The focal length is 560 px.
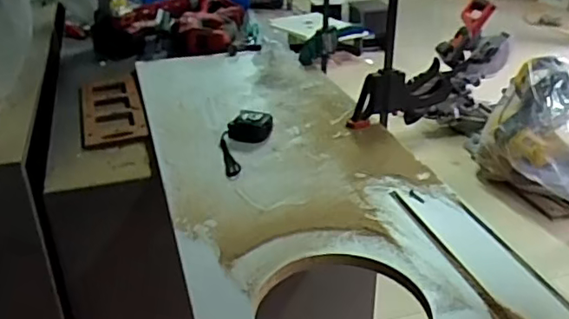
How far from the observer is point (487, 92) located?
2.53 m

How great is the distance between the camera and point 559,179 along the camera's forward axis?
1.94 metres

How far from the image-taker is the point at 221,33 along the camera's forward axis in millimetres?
1311

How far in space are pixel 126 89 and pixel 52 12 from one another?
1.401 feet

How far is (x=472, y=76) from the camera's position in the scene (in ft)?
7.88

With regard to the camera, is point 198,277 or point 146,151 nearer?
point 198,277

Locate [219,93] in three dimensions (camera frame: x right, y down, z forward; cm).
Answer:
(-12.3, -12.6, 106.9)

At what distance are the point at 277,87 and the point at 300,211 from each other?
427 millimetres

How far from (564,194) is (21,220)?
1.76 m

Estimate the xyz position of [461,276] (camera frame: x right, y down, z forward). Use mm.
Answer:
(200, 132, 636)

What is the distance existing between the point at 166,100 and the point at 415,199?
19.76 inches

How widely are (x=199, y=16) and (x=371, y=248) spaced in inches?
34.63

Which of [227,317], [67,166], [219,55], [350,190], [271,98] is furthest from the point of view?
[219,55]

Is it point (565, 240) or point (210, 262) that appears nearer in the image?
point (210, 262)

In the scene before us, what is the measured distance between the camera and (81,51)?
52.59 inches

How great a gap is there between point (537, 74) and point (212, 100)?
1.45 m

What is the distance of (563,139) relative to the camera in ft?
6.16

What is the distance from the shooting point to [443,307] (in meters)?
0.59

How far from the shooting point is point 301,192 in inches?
30.72

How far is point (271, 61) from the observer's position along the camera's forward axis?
1.13 meters

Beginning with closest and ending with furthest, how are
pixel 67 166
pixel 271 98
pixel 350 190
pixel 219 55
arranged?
pixel 350 190 → pixel 67 166 → pixel 271 98 → pixel 219 55

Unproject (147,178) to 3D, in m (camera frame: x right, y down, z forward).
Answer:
(-0.205, 0.028, 0.847)
